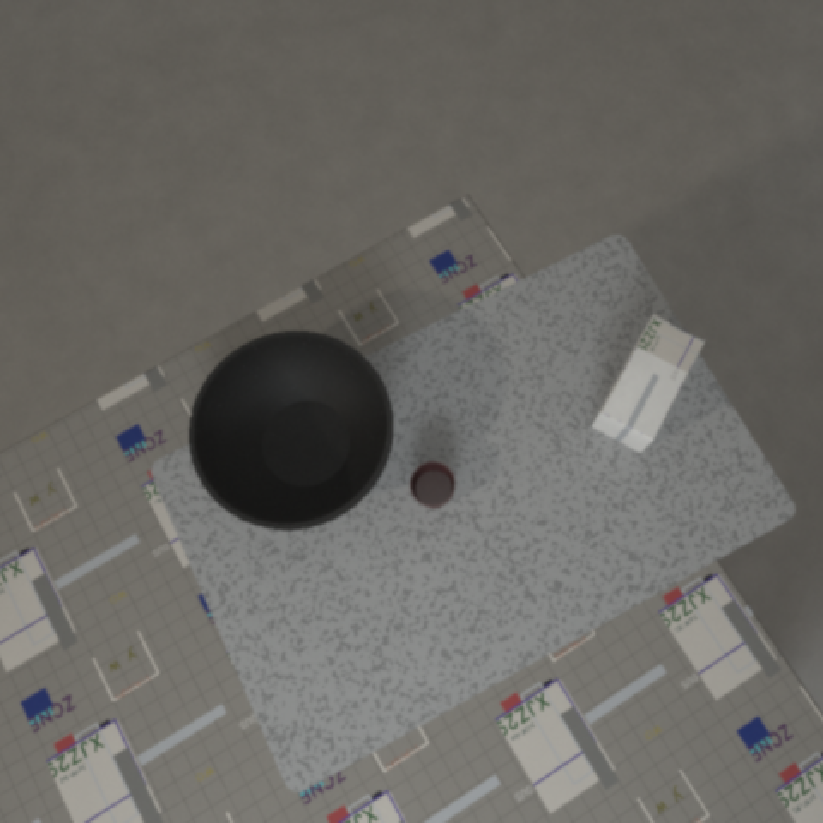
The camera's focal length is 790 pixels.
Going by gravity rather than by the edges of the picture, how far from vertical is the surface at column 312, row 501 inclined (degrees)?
Roughly 46°.
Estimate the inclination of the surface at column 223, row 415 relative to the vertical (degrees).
Roughly 33°.
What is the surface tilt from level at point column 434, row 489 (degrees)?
Roughly 0°.
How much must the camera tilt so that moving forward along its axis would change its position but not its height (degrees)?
Roughly 75°.
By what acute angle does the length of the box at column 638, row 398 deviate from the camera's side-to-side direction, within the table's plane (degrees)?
Roughly 59°.
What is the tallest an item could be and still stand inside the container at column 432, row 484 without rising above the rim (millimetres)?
Roughly 26 millimetres.
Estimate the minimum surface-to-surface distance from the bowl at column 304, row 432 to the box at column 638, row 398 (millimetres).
Roughly 177 millimetres.
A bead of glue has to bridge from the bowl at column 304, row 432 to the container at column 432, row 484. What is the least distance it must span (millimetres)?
Roughly 28 millimetres.
